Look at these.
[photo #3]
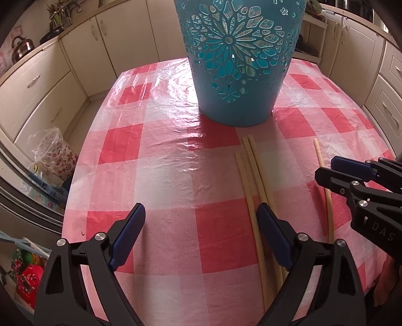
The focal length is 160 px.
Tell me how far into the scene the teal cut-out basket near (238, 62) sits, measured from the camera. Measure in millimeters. 102 mm
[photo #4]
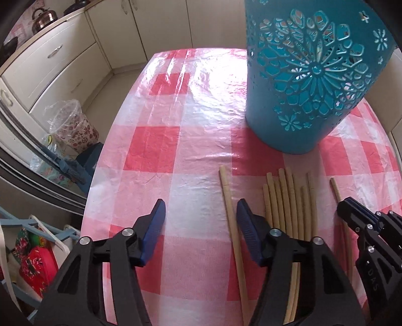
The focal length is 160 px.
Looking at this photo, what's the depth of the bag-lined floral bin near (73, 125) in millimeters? 532 mm
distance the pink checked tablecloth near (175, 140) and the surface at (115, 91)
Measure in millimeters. 1129 mm
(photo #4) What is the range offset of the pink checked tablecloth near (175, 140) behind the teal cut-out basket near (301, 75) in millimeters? 91 mm
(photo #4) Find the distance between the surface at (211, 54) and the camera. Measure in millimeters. 240 mm
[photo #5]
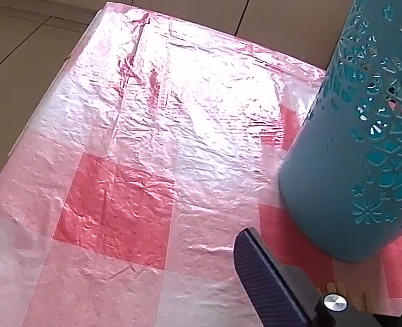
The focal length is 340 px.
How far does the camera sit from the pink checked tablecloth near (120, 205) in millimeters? 165 mm
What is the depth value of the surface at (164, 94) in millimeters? 239 mm
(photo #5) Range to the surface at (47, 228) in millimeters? 139 mm
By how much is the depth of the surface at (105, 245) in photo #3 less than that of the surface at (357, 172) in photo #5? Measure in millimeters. 101 mm
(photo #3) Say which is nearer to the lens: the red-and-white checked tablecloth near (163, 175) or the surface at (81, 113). the red-and-white checked tablecloth near (163, 175)
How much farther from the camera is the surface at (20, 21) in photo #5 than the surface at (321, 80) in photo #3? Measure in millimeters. 770 mm
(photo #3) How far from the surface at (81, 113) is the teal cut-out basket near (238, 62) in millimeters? 1414 mm
